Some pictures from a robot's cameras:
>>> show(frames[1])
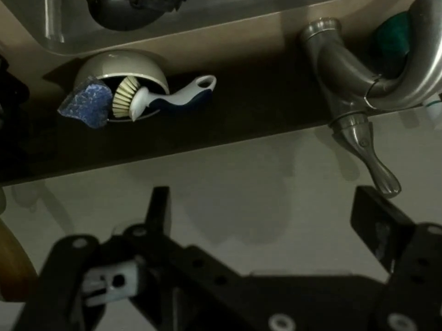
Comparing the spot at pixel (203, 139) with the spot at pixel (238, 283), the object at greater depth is the spot at pixel (203, 139).
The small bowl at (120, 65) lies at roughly 17.6 in from the camera.
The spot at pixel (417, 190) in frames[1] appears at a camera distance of 20.4 in.
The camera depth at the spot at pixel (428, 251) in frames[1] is 4.0 in.
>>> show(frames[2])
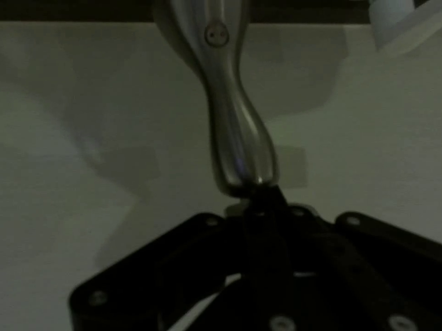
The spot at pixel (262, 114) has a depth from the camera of 10.8 in.
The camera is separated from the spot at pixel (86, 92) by 9.8 in.
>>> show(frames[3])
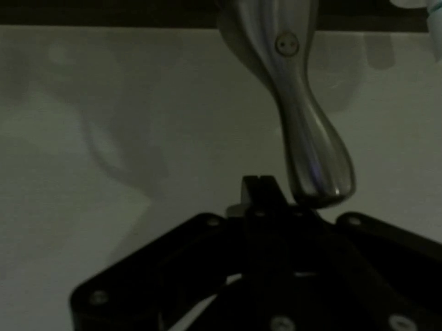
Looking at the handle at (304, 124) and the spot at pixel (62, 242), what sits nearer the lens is the handle at (304, 124).
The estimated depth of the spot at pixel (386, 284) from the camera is 3.3 in.
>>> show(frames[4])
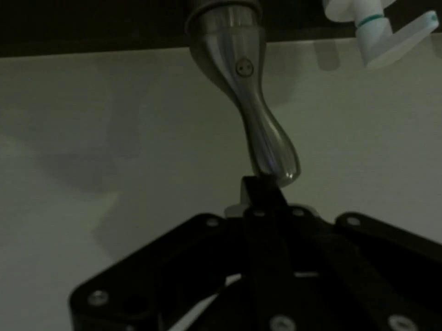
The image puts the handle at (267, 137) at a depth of 7.2 in.
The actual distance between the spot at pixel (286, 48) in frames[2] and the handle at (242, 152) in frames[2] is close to 7.4 in.
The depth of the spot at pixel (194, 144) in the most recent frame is 12.0 in.
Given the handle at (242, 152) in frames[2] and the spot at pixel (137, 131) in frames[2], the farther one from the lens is the spot at pixel (137, 131) in frames[2].
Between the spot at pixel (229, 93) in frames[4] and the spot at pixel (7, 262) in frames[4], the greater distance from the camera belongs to the spot at pixel (7, 262) in frames[4].
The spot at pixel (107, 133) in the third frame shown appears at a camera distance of 9.7 in.
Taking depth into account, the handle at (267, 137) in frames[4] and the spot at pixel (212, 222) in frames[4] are 3.1 in apart.
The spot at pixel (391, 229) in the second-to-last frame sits 4.7 in from the camera.
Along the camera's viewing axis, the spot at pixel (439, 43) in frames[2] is 12.5 in out.
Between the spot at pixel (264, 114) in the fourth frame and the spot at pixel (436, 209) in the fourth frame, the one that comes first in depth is the spot at pixel (264, 114) in the fourth frame.
